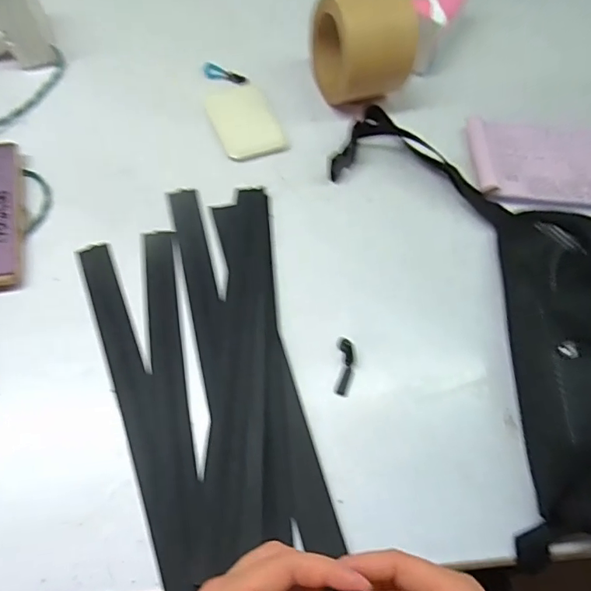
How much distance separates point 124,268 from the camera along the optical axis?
1.495 feet

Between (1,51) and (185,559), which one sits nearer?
(185,559)

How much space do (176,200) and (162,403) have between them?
21.0 centimetres

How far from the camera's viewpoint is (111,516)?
0.352 meters

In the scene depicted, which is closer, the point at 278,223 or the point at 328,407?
the point at 328,407

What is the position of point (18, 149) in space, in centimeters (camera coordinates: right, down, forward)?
(-28.2, -14.8, 50.2)

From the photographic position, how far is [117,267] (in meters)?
0.456

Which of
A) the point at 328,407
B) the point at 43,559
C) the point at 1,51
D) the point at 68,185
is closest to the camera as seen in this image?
the point at 43,559

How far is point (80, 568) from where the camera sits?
1.092ft

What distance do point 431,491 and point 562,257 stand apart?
235 mm

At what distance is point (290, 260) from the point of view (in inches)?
19.01

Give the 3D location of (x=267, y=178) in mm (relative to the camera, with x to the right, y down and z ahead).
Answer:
(-30, -119, 524)

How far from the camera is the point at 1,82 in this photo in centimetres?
54.4

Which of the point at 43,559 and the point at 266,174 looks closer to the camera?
the point at 43,559

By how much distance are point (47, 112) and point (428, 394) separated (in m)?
0.487

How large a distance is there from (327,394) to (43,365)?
23.7 cm

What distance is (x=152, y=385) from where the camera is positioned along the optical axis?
404 millimetres

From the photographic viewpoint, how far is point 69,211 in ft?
1.581

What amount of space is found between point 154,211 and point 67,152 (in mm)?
123

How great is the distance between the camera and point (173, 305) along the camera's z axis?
443 millimetres

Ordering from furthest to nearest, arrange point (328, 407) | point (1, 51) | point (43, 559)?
1. point (1, 51)
2. point (328, 407)
3. point (43, 559)

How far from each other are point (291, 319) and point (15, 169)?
313 mm

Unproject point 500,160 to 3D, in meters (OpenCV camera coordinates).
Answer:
(0.215, -0.141, 0.558)
